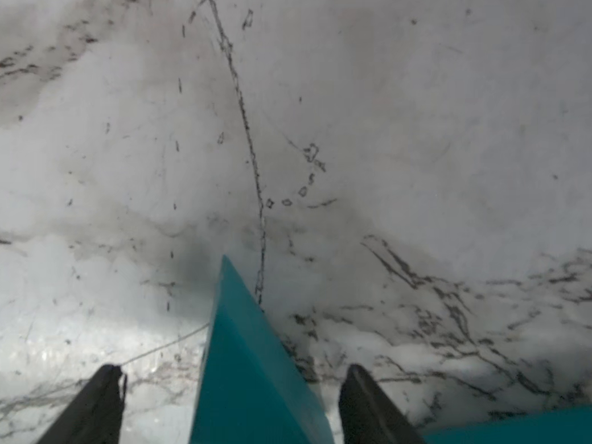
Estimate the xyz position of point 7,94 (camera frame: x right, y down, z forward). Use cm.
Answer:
(-7.9, -3.2, 9.0)

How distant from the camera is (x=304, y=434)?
0.305 feet

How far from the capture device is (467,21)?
0.102 metres

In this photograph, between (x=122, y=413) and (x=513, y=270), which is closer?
(x=122, y=413)

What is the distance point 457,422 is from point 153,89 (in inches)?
5.00

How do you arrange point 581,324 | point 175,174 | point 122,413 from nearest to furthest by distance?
point 122,413
point 175,174
point 581,324

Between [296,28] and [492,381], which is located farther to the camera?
[492,381]

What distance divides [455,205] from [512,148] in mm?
20

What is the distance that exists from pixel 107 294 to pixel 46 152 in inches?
1.65

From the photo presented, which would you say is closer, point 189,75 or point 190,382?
point 189,75

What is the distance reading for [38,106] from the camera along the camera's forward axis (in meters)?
0.092

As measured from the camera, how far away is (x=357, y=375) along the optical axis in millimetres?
92

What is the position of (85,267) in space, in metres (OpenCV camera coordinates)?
(-0.062, 0.013, 0.105)

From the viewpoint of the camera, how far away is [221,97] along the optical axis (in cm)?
9.8

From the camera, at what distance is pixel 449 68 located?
10.4 cm

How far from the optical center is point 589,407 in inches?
5.21

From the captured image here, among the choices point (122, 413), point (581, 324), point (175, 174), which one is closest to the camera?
point (122, 413)

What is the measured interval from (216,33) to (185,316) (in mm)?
75

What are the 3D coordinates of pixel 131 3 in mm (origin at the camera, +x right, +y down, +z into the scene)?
(-43, -53, 89)

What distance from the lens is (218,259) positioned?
4.31 inches

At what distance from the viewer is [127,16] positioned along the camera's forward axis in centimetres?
9.0

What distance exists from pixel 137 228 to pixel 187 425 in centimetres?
6.0

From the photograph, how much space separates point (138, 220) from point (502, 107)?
102 millimetres
